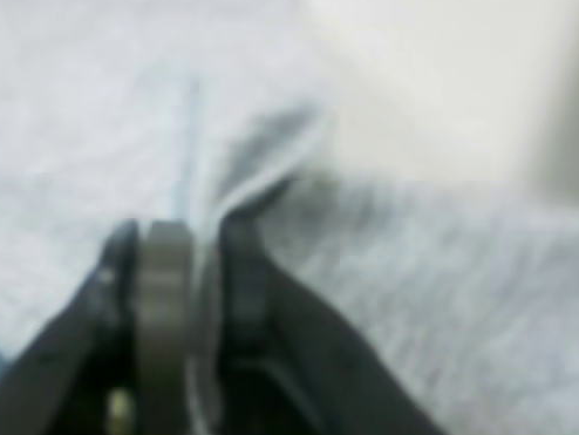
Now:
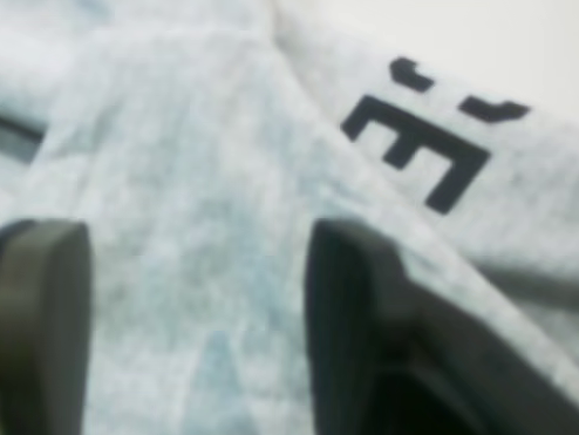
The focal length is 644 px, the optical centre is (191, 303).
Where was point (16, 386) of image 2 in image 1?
on the gripper
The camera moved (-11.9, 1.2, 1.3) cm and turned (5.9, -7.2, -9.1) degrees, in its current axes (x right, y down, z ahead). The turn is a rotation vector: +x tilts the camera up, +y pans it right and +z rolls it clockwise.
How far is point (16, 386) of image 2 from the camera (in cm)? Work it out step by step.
In image 1: it moves with the camera, so can't triangulate
Depth by eye ≈ 8.3 cm
